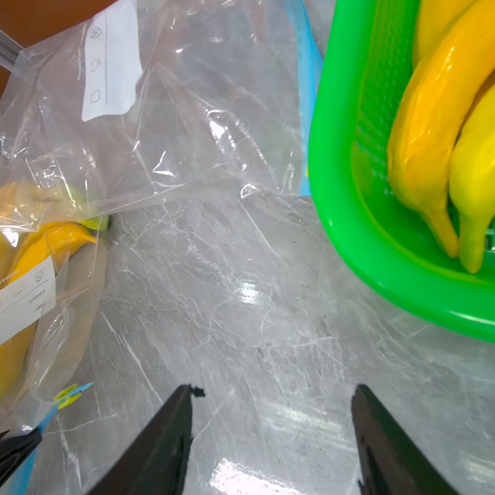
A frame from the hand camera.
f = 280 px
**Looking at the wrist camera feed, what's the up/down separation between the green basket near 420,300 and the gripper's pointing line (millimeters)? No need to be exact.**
Up 34 millimetres.

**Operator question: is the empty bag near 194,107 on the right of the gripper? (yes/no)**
No.

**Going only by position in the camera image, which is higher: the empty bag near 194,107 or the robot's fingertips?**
The empty bag near 194,107.

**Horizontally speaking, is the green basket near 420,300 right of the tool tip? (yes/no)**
Yes.

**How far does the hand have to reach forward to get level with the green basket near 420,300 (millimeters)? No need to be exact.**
Approx. 8 millimetres.

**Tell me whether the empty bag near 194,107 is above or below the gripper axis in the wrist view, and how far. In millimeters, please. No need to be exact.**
Up 75 millimetres.

